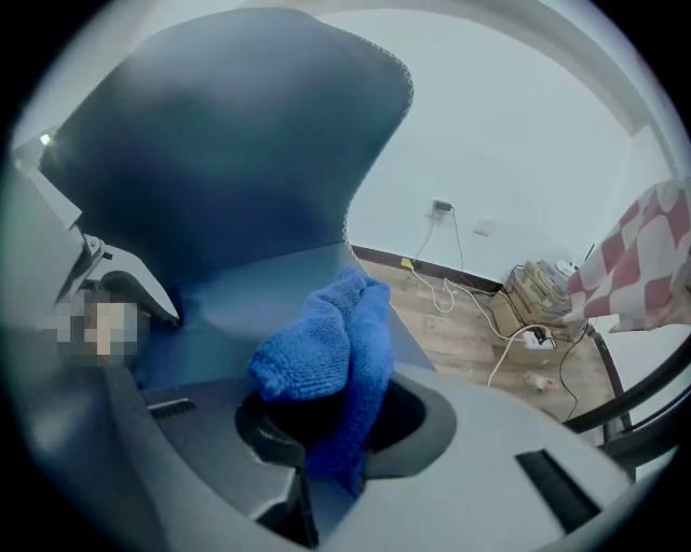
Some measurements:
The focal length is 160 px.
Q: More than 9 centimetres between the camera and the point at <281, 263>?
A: yes
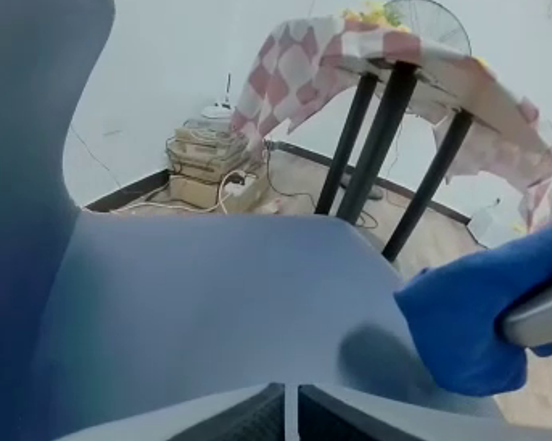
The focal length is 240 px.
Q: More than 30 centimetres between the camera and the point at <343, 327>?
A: no
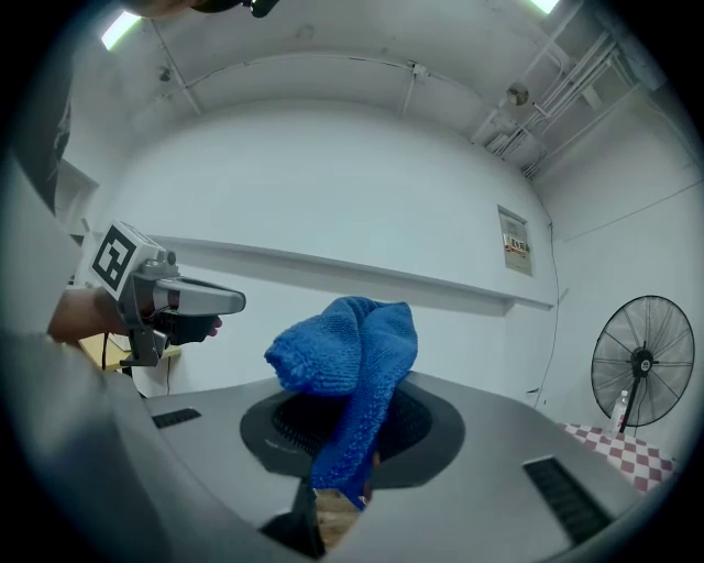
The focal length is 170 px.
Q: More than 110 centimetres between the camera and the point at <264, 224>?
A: no
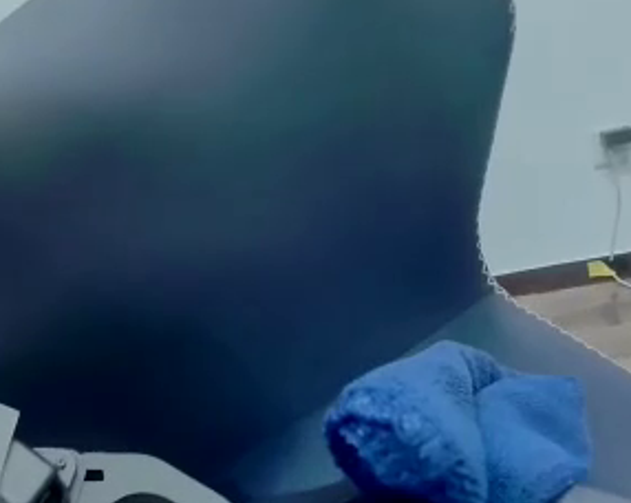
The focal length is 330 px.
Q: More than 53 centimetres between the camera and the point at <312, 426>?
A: no
